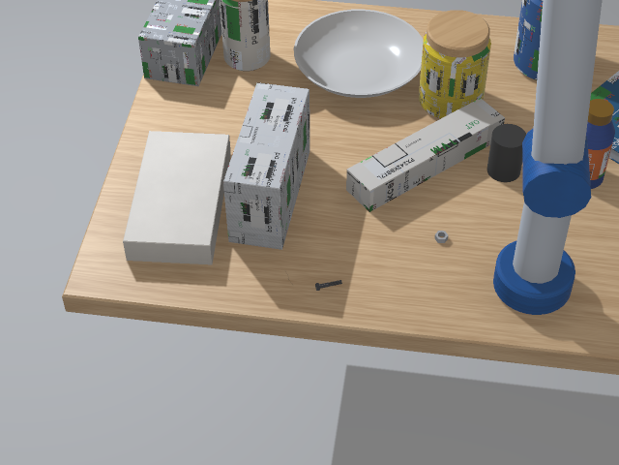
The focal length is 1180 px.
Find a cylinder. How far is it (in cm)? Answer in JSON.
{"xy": [506, 153], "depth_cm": 134.8}
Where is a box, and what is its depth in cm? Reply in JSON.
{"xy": [423, 155], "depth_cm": 136.2}
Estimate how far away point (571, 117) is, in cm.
106.2
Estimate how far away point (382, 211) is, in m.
1.353
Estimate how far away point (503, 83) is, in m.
1.497
